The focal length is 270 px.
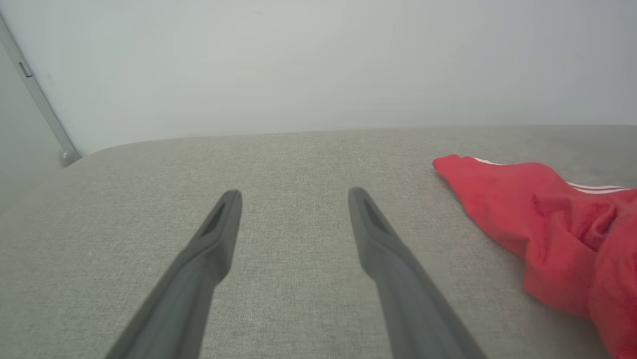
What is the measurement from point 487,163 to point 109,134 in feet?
2.673

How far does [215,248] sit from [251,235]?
0.166m

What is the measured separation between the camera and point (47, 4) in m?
0.486

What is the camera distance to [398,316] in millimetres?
64

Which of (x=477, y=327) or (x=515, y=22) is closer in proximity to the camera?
(x=477, y=327)

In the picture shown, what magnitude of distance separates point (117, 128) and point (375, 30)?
65.0 centimetres

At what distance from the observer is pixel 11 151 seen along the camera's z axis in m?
0.525

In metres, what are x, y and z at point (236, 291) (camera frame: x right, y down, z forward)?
(-0.060, 0.082, 0.194)

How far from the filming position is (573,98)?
1.963 feet

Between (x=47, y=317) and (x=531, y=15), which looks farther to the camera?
(x=531, y=15)

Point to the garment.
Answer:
(574,229)

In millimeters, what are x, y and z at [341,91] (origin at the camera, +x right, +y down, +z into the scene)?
(49, -194, 592)

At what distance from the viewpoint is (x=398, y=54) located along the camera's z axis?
549 mm

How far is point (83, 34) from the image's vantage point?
1.706 feet

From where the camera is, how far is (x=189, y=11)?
1.650ft

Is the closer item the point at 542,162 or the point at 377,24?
the point at 542,162

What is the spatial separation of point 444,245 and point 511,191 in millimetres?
82

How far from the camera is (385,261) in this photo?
74 millimetres
